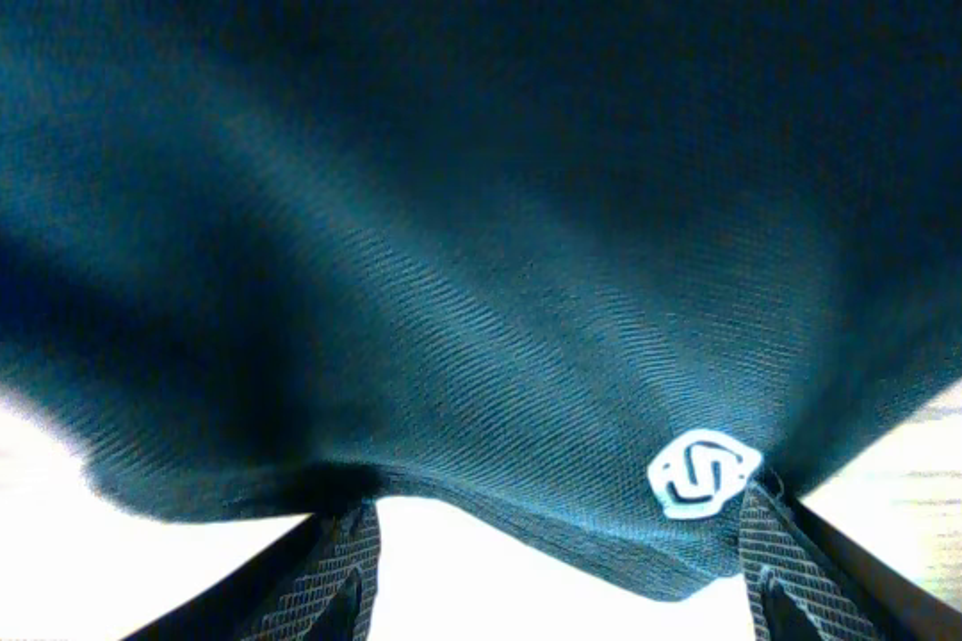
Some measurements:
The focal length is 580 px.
need to line up on the black t-shirt at column 432, row 248, how much each way
Write numbers in words.
One centimetre to the left, five centimetres up

